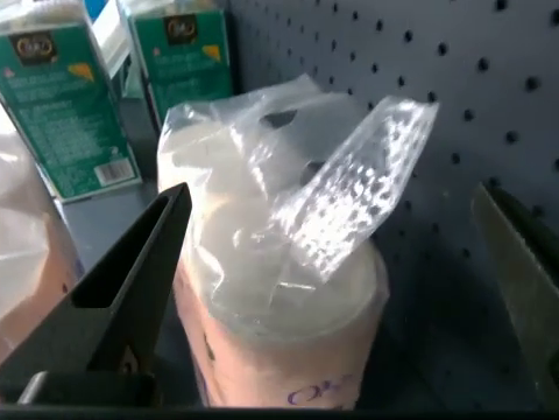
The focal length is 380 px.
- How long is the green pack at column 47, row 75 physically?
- 20cm.
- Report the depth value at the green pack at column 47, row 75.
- 38cm.
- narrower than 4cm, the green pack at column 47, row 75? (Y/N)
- N.
